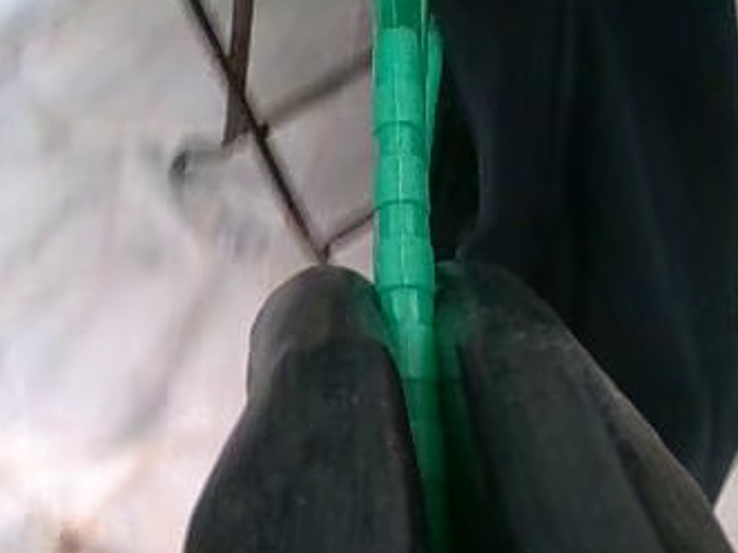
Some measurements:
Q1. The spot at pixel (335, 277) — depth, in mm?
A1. I'd say 83 mm.

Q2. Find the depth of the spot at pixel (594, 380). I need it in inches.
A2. Roughly 2.7 in.

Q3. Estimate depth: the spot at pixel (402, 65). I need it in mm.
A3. The spot at pixel (402, 65) sits about 96 mm away.

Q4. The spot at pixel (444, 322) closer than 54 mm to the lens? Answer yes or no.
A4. No

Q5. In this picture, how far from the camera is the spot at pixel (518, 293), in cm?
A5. 8.1 cm from the camera.

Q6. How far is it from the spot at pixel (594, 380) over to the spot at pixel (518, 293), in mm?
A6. Approximately 14 mm.

